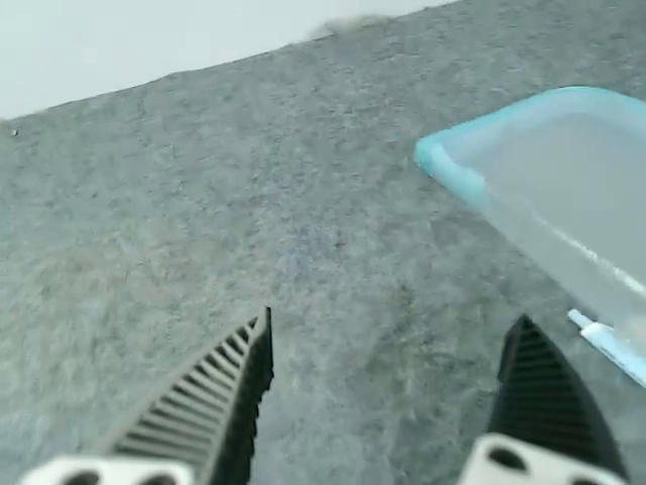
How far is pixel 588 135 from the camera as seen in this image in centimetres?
28.3

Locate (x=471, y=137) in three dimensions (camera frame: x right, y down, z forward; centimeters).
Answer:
(9.6, -6.9, 29.4)

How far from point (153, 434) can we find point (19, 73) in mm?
461

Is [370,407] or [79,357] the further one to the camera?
[79,357]

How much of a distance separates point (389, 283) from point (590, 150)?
14.8 cm

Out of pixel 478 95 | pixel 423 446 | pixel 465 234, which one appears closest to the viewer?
pixel 423 446

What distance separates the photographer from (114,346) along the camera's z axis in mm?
275

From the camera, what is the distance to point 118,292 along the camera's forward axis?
0.294m

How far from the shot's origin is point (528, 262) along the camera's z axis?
24.8 cm

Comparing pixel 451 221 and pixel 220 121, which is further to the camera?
pixel 220 121

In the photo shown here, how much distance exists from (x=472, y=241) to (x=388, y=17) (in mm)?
256

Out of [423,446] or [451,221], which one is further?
[451,221]

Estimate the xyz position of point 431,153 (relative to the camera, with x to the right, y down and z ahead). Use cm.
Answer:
(6.9, -5.8, 28.9)

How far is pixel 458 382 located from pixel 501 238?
0.086m

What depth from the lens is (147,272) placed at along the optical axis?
298 millimetres

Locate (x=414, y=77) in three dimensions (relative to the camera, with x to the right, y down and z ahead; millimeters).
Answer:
(71, -129, 351)

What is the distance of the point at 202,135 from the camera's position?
354 millimetres

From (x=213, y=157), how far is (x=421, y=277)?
180 millimetres

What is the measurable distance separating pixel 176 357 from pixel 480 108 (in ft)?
0.851

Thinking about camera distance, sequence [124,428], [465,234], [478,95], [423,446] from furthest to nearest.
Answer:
[478,95]
[465,234]
[423,446]
[124,428]

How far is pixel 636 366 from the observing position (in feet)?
0.685

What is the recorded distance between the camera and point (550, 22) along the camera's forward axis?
1.198 feet

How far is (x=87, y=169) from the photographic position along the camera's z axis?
0.360 meters
